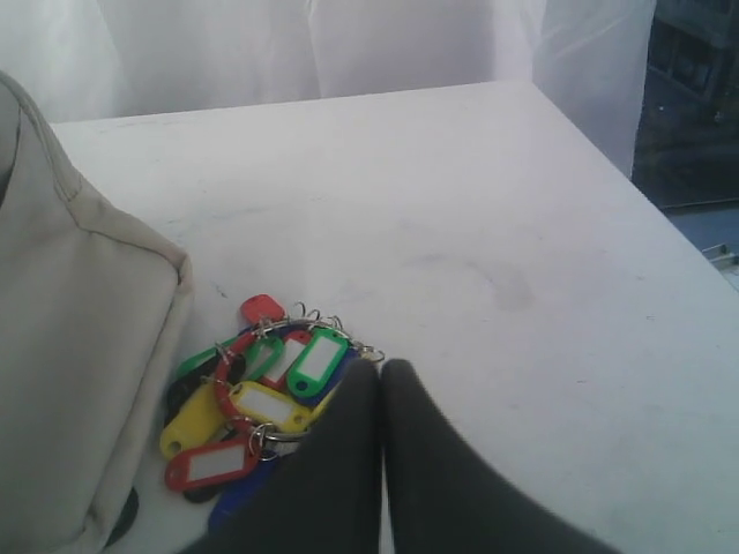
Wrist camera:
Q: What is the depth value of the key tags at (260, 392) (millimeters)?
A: 324 millimeters
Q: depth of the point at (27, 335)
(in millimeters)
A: 284 millimeters
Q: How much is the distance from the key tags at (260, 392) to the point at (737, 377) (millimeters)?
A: 273 millimeters
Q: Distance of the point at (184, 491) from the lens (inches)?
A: 11.2 inches
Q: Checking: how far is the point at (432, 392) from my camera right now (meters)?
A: 0.331 meters
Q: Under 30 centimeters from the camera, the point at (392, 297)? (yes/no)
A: no
